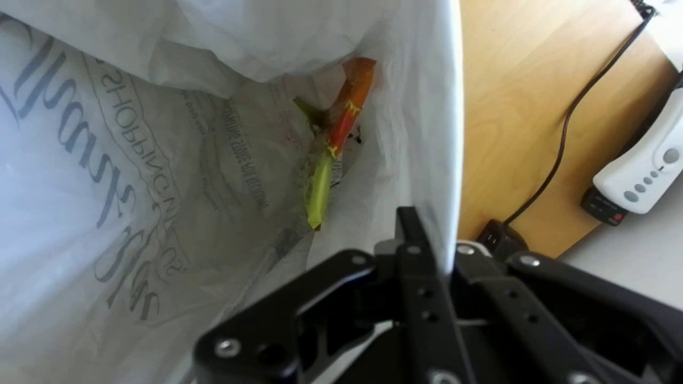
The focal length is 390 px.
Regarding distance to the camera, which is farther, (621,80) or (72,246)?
(621,80)

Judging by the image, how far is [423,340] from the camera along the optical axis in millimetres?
79

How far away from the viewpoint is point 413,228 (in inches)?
5.74

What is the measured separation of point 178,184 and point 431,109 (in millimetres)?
216

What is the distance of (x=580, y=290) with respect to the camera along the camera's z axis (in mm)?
106

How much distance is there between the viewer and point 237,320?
9.4 centimetres

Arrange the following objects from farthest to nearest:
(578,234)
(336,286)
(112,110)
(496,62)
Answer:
(578,234) > (496,62) > (112,110) > (336,286)

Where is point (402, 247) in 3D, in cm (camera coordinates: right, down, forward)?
(1.9, 1.8, 12.8)

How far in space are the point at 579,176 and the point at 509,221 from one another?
0.094 meters

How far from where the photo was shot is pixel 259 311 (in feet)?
0.317

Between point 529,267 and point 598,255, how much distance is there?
1.381 feet

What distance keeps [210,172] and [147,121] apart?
3.36 inches

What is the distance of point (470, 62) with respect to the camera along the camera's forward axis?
0.421 m

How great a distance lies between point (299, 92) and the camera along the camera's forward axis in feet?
1.148

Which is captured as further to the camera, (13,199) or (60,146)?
(60,146)

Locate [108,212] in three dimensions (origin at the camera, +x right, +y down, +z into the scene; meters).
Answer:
(-0.135, 0.011, 0.225)

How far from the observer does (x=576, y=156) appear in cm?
44.9
